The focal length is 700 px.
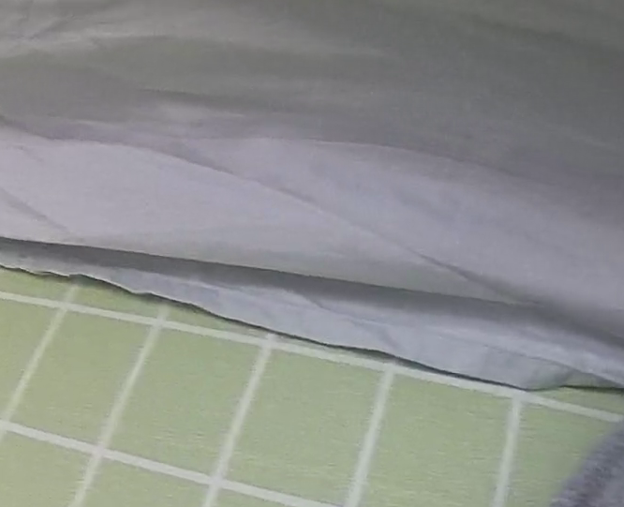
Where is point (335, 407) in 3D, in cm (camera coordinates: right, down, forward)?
(0.7, 4.4, 19.7)

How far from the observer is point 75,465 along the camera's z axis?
0.633 feet

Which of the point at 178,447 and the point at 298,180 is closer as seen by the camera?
the point at 178,447

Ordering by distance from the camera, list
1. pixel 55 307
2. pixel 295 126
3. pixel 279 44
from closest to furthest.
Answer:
1. pixel 279 44
2. pixel 295 126
3. pixel 55 307

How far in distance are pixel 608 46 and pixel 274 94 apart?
9.5 centimetres

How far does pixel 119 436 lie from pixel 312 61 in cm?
12.0

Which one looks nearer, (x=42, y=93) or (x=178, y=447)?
(x=178, y=447)

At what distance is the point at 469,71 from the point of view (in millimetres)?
173

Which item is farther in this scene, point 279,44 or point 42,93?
point 42,93

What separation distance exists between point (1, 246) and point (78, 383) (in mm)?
77

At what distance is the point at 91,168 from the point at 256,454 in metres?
0.12

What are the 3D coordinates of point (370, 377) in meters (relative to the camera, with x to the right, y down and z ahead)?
(0.017, 0.036, 0.203)

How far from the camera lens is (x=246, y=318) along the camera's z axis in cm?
22.0

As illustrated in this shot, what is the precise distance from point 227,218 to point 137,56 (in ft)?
0.20

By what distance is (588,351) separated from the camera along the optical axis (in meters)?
0.20

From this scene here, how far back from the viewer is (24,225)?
239 millimetres

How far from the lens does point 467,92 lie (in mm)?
179

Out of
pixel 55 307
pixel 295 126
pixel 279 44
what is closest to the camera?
pixel 279 44

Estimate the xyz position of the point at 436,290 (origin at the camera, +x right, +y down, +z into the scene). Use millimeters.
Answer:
(37, 11, 206)

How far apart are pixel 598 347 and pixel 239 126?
0.421 feet

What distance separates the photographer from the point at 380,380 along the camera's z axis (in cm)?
20.1

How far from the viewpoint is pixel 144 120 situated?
0.23m

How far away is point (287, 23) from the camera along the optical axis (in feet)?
0.60
